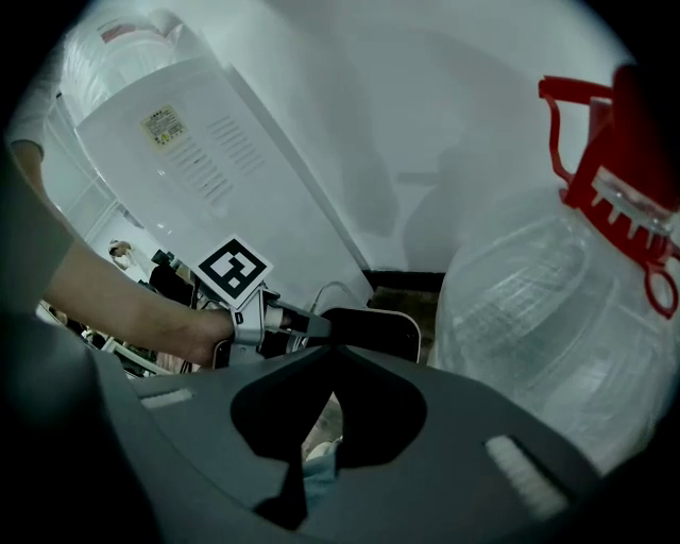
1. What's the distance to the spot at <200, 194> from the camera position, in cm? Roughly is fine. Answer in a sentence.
The spot at <200, 194> sits about 18 cm away.
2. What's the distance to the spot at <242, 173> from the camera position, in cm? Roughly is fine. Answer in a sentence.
The spot at <242, 173> sits about 22 cm away.
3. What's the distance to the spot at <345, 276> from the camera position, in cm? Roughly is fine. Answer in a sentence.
The spot at <345, 276> sits about 46 cm away.
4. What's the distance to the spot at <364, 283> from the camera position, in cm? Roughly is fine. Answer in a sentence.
The spot at <364, 283> sits about 55 cm away.
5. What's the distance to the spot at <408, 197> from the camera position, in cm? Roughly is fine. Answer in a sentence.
The spot at <408, 197> sits about 28 cm away.
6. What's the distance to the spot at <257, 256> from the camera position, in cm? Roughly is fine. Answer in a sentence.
The spot at <257, 256> sits about 17 cm away.
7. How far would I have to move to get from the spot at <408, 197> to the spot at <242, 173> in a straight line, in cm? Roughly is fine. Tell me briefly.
Roughly 31 cm.
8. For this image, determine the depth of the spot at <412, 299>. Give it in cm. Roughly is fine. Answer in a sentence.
I'd estimate 51 cm.
